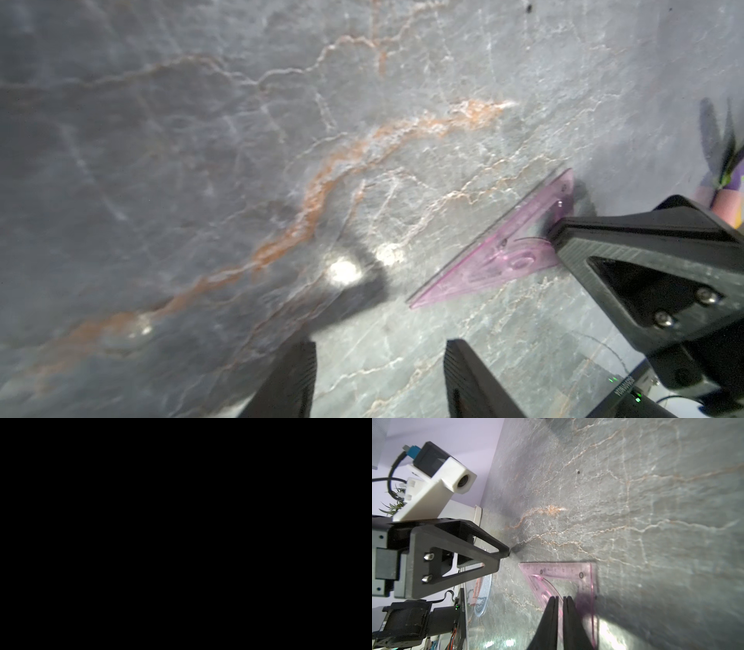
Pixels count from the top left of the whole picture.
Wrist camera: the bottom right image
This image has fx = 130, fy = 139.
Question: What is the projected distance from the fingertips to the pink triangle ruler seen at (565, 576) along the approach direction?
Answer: About 0.020 metres, forward only.

